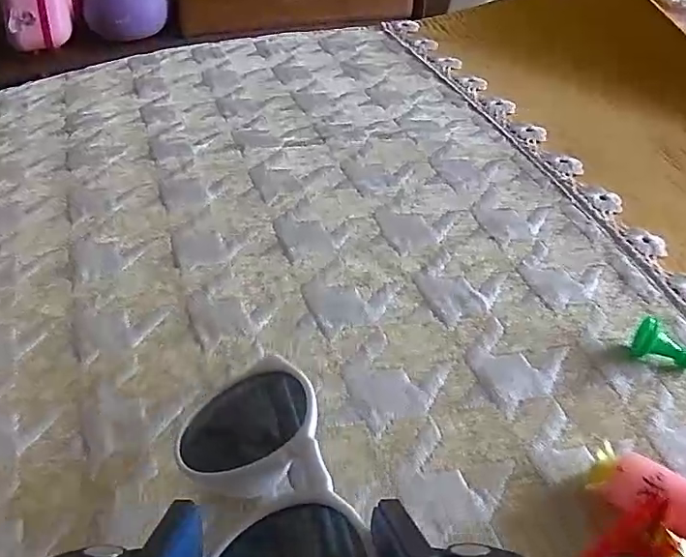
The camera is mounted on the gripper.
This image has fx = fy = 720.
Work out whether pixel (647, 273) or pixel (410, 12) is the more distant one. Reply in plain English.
Pixel (410, 12), by depth.
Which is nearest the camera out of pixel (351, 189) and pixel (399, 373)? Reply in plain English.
I'd say pixel (399, 373).
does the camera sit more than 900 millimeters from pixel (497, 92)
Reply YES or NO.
NO
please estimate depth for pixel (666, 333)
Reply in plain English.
It's roughly 264 millimeters from the lens.
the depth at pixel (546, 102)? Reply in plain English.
Approximately 428 millimeters.
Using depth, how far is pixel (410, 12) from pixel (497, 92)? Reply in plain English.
Looks like 1182 millimeters.
